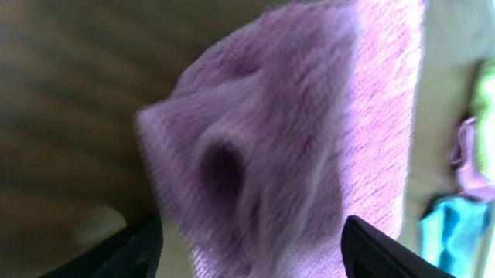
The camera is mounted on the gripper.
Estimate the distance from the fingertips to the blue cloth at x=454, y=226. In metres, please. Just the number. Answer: 0.415
